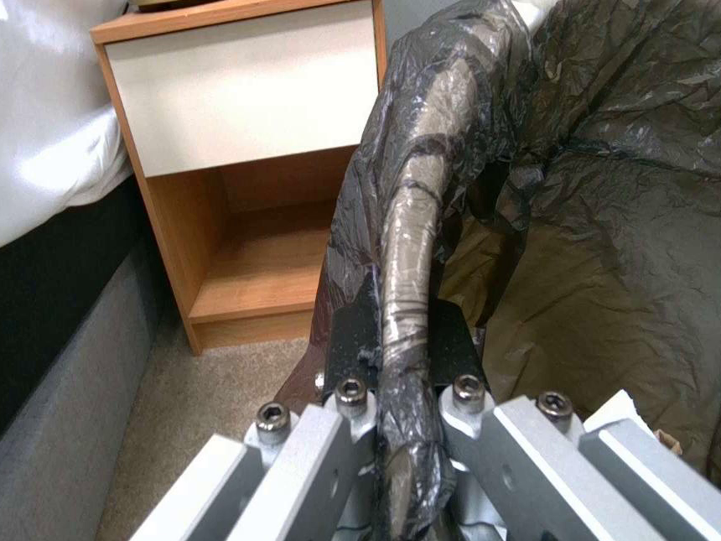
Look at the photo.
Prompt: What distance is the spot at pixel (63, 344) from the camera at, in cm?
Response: 50.9

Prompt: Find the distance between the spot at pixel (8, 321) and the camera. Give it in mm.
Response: 422

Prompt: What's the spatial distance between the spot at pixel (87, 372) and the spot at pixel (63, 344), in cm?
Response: 5.5

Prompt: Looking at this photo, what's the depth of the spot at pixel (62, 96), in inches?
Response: 20.2

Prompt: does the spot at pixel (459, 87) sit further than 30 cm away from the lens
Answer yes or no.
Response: no

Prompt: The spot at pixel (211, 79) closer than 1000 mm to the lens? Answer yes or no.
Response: yes

